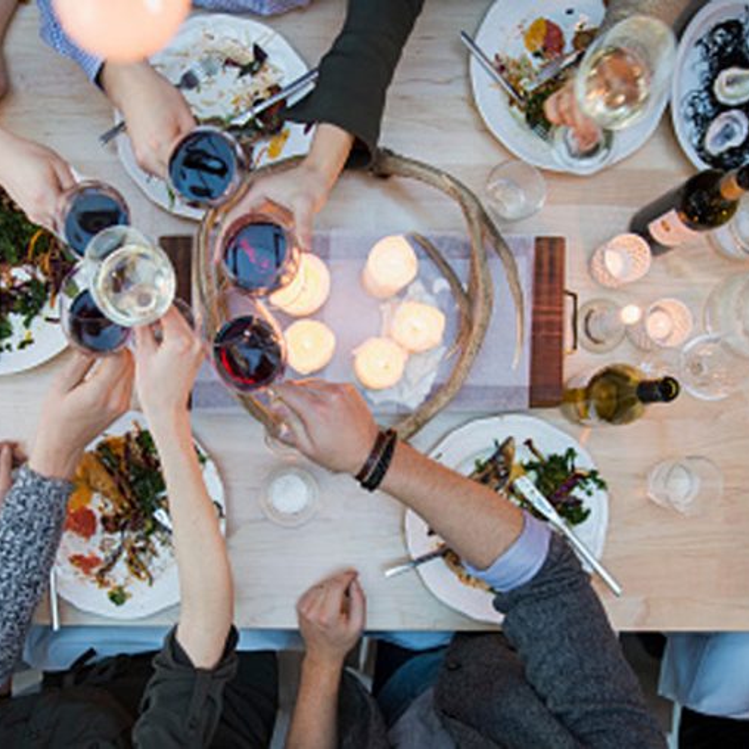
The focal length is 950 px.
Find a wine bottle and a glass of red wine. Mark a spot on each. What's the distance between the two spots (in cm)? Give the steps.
Wine bottle: pixel (695, 207), depth ≈ 112.6 cm
Glass of red wine: pixel (260, 251), depth ≈ 105.5 cm
Gap in the image plane ≈ 51.3 cm
Depth gap = 112.6 - 105.5 = 7.1 cm
Total distance = √(gap in the image plane² + depth gap²) = √(51.3² + 7.1²) = 51.8 cm
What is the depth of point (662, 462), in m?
1.227
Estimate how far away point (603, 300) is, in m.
1.216
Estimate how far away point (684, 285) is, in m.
1.229
